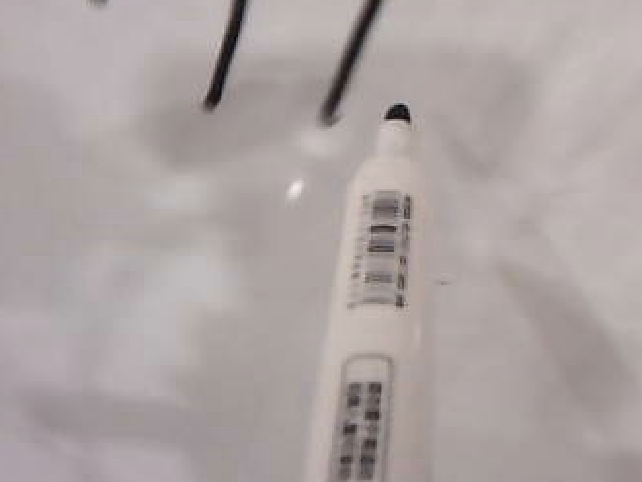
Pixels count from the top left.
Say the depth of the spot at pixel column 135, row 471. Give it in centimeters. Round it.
About 27 centimetres
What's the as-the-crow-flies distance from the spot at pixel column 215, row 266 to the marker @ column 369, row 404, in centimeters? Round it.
About 12 centimetres
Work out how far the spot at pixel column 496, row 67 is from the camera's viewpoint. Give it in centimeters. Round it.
About 17 centimetres
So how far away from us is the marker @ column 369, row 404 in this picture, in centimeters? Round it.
About 11 centimetres
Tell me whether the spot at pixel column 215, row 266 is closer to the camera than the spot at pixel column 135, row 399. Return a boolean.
True
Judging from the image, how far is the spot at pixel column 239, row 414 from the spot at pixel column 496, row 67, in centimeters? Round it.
About 12 centimetres
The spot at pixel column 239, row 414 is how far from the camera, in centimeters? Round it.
About 25 centimetres
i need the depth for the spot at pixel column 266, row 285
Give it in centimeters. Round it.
About 22 centimetres
